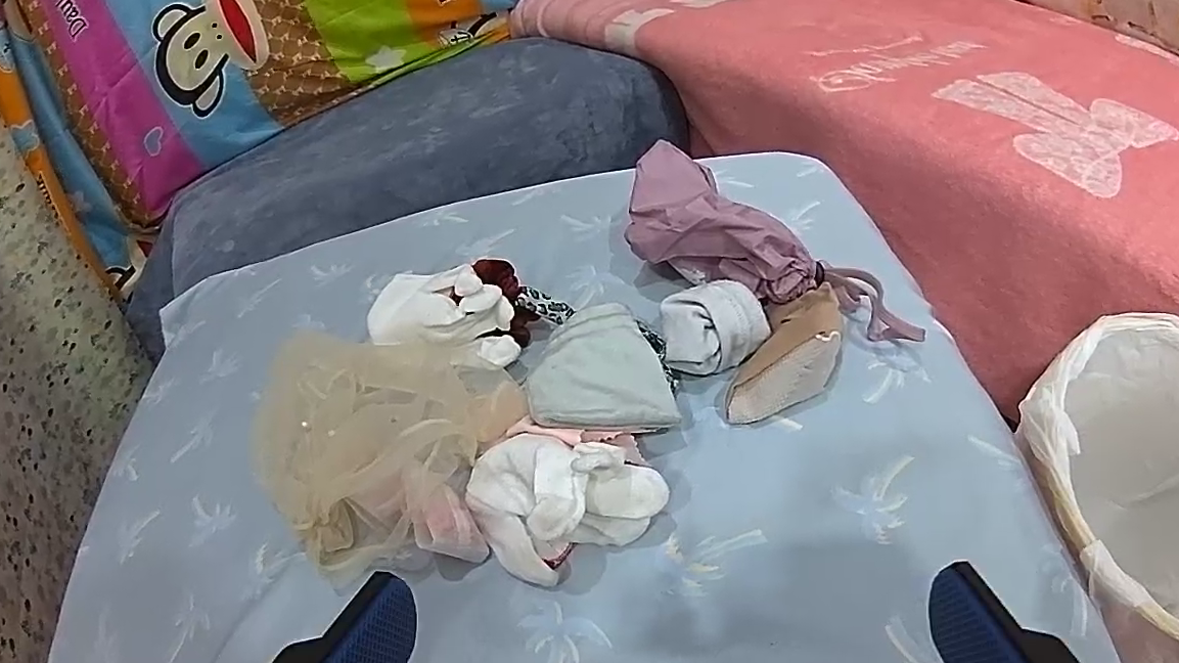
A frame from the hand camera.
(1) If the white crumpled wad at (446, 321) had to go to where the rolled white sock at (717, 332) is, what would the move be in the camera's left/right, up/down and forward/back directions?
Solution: 162 mm to the right, 9 mm down, 16 mm back
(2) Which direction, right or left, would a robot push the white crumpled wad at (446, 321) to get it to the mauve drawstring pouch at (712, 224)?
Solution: right
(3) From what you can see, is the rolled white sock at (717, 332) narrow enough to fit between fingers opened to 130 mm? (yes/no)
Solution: yes
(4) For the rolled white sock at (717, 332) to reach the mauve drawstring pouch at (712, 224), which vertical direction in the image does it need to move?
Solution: up
